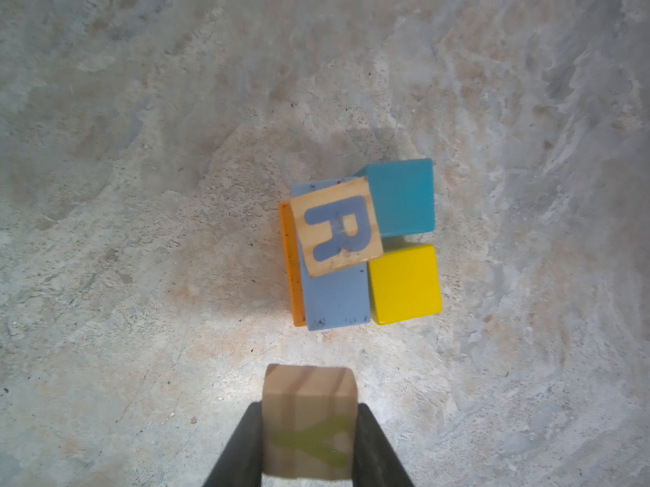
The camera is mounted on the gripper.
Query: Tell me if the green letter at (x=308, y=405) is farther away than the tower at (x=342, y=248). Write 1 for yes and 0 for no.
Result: 0
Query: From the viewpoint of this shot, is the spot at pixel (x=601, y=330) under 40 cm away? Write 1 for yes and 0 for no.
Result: 1
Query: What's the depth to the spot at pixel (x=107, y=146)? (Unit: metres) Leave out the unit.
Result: 0.129
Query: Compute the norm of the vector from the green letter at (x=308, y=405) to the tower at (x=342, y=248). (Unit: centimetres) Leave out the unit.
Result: 5.0
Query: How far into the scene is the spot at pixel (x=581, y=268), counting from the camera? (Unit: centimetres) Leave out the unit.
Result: 17.0
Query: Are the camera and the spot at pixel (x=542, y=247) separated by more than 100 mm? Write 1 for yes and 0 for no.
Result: 1
